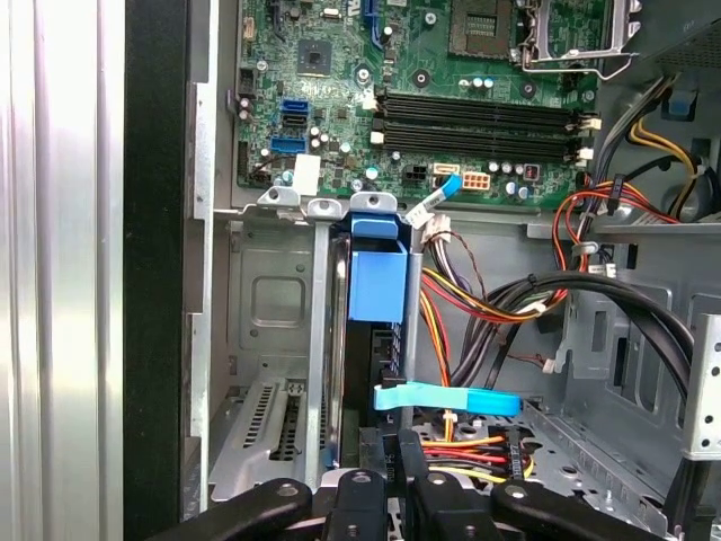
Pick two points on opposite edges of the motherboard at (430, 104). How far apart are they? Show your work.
True size ~ 24.3 cm
Endpoints: (237, 104), (593, 104)
Size in pixels = 593 - 237 = 356 px
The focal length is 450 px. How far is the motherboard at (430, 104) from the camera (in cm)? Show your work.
Depth = focal length * true size / size in pixels = 450 * 24.3 / 356 = 30.7 cm
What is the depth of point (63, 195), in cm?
30.3
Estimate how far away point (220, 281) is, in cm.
28.9
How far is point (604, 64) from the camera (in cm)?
29.5
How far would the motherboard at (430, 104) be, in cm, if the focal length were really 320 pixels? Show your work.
Depth = focal length * true size / size in pixels = 320 * 24.3 / 356 = 21.8 cm
